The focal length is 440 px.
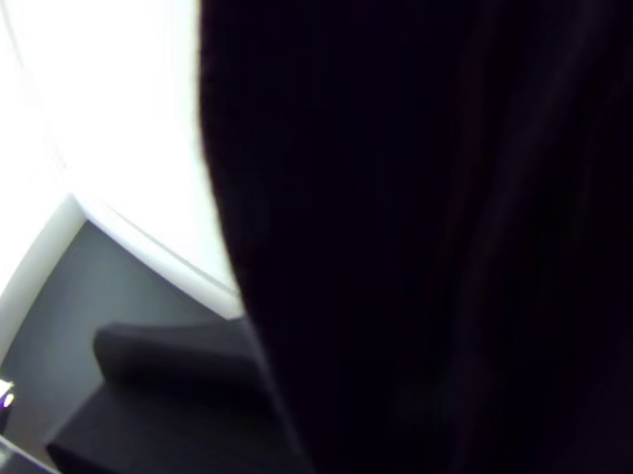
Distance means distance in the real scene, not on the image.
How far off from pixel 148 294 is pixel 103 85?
1.25 m

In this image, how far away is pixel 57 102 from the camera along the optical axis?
101.0 centimetres

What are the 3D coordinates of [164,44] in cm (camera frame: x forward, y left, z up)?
(58.5, 24.0, 26.5)

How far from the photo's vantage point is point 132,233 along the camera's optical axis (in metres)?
1.43

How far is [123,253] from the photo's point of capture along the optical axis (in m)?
1.89

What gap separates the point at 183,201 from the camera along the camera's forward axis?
0.95m

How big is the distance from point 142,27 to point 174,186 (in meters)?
0.38

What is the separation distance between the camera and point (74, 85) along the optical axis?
0.88 meters

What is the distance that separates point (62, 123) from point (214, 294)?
2.345 feet

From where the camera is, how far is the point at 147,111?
75.4 centimetres

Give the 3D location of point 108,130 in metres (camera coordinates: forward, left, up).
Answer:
(0.925, 0.492, 0.214)

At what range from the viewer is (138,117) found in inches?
31.22

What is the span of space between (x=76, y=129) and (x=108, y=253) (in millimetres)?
955

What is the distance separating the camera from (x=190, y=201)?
3.048 ft

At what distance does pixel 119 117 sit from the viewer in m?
0.84

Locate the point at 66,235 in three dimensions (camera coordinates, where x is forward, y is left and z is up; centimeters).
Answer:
(177.6, 114.5, -4.6)
